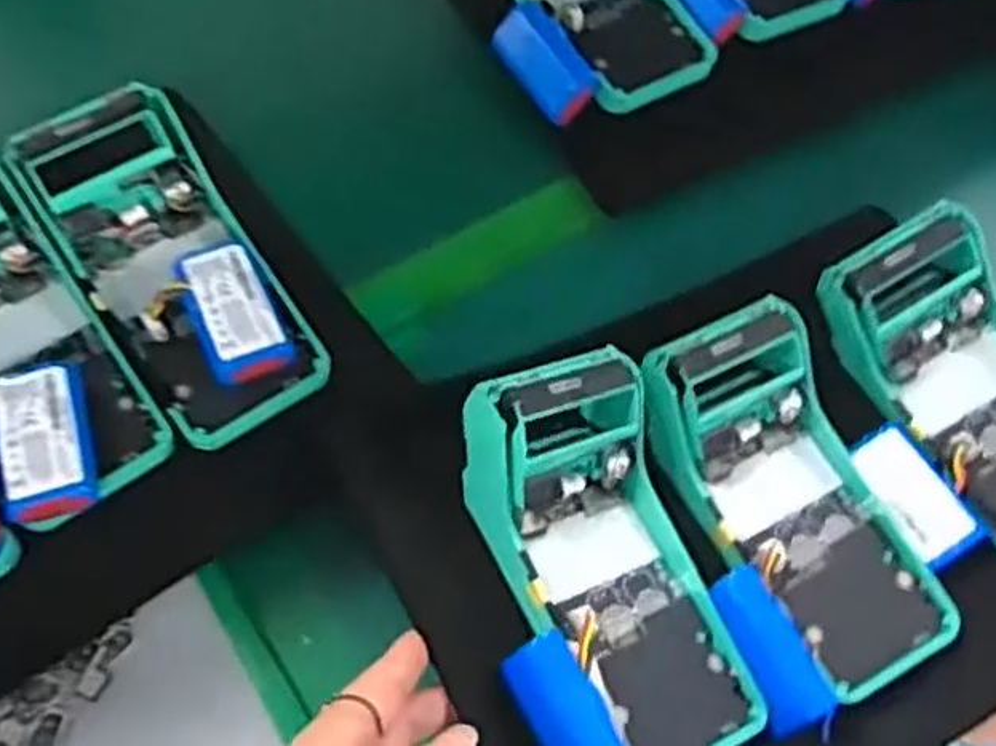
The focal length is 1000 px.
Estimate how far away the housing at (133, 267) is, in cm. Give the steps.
Endpoints: (72, 107), (269, 421)
Physical size ≈ 17.1 cm
Size in pixels = sqrt((269 - 72)^2 + (421 - 107)^2) = 371 px
Distance = focal length * physical size / size in pixels = 1000 * 17.1 / 371 = 46.1 cm
